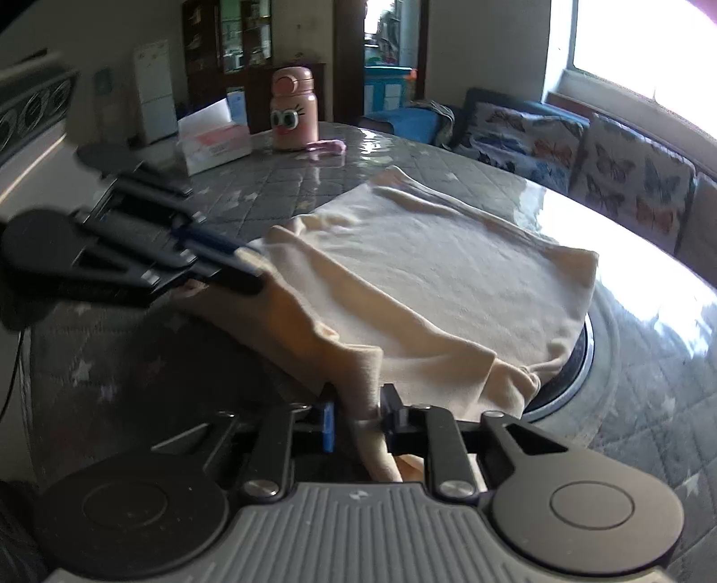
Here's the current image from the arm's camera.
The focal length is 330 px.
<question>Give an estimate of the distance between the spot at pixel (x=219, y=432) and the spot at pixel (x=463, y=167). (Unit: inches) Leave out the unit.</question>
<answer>20.9</answer>
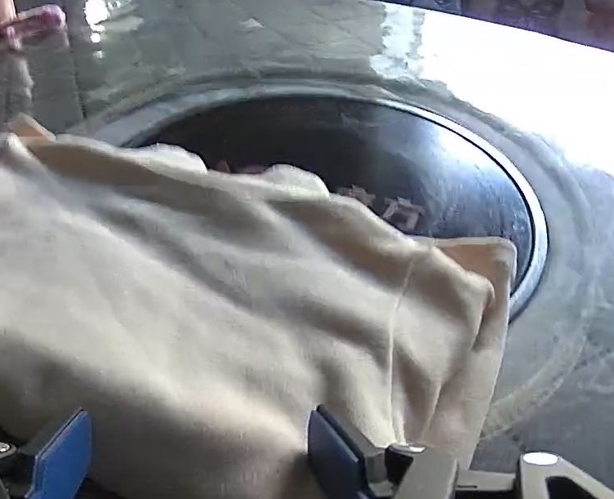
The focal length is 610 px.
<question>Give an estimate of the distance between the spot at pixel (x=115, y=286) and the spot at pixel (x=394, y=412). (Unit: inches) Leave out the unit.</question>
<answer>4.5</answer>
